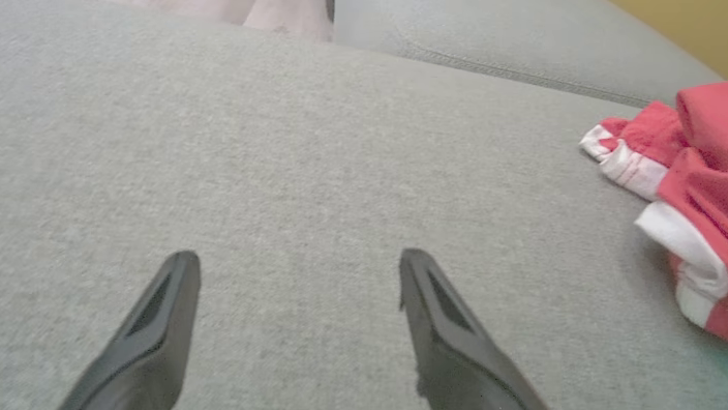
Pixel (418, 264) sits 10.2 centimeters from the camera.
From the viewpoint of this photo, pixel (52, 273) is 15.9 centimeters away.
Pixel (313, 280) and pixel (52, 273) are 9.2 centimeters apart.
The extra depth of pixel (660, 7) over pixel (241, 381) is 93.8 centimeters.
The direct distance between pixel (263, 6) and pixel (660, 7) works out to 118.2 centimeters.
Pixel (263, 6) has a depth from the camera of 174.4 centimeters.
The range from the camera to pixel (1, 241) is 16.3 centimeters.
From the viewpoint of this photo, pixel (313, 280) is 18.7 centimeters away.
